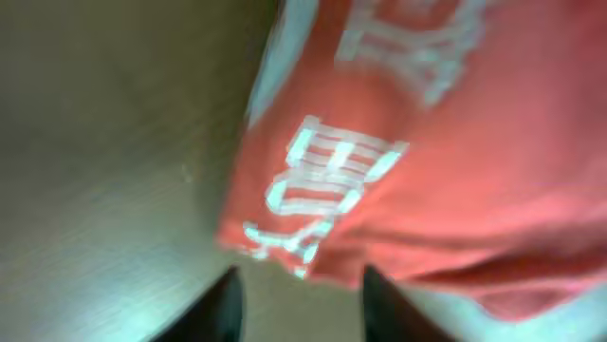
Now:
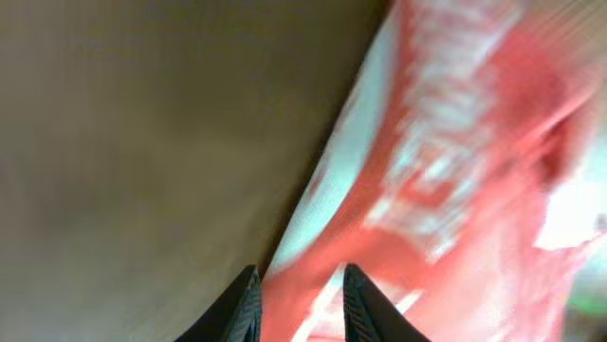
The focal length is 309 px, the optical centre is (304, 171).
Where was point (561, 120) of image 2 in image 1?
out of view
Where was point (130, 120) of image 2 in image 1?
out of view
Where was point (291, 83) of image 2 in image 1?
out of view
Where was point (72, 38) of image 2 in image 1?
out of view
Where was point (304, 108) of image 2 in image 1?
out of view
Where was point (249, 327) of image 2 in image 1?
on the gripper
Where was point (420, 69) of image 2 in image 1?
out of view
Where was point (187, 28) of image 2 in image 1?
out of view
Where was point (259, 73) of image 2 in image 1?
out of view
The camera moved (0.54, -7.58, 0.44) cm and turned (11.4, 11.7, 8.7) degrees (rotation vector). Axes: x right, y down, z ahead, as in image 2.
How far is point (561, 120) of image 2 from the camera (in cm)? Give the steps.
Same point in image 1: out of view, so can't triangulate
Depth by eye ~ 20.6 cm
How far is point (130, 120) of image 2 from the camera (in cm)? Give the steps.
Same point in image 1: out of view, so can't triangulate
Depth by eye ~ 11.8 cm
